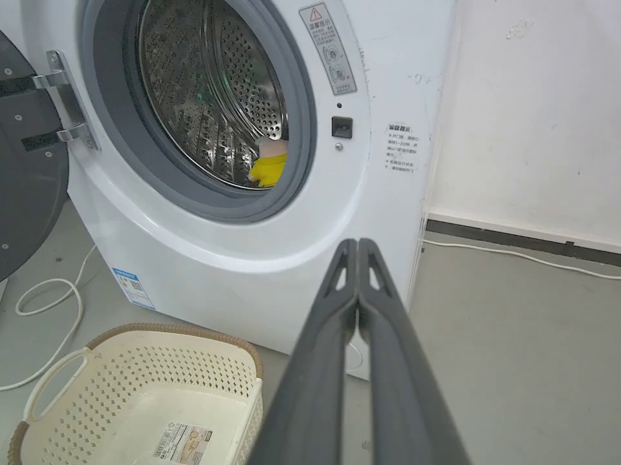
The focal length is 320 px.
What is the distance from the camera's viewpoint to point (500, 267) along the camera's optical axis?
2.661 ft

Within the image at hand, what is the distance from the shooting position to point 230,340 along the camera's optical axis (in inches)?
20.77

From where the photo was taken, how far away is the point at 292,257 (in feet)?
1.61

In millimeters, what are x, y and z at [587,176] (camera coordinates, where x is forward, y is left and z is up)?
(681, -655, 137)

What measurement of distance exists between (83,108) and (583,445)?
0.98m

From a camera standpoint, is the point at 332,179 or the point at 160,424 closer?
the point at 332,179

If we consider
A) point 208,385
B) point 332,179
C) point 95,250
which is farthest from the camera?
point 95,250

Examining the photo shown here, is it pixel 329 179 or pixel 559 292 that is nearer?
pixel 329 179

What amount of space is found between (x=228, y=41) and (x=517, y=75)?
0.59m

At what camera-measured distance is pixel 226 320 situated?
2.139 feet

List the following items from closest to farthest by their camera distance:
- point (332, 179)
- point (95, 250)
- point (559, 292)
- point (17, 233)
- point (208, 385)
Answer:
point (332, 179) → point (17, 233) → point (208, 385) → point (559, 292) → point (95, 250)

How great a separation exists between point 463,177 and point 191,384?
787 mm

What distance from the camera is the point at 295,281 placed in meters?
0.50

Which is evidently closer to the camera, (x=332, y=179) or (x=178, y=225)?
(x=332, y=179)

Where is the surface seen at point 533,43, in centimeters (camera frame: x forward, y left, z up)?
(61.3, -45.4, 39.0)

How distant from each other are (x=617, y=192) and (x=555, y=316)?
333 mm

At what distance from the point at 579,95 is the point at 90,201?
98.7 centimetres

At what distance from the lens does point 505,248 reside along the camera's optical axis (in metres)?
0.84

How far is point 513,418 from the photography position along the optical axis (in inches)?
20.44

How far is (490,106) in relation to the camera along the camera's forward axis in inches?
27.62

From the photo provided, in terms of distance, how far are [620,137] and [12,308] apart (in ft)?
4.93

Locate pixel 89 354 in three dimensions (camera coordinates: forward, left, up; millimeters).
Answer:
(541, 356, -197)

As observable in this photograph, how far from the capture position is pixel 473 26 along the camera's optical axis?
0.65 metres
